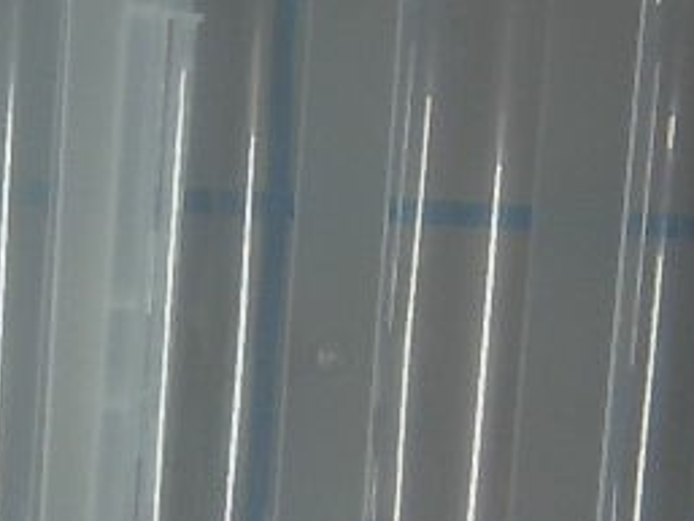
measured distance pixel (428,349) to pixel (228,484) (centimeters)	9.8
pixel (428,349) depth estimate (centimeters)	51.8
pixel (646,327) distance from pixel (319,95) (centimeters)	16.4
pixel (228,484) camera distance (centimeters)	51.9
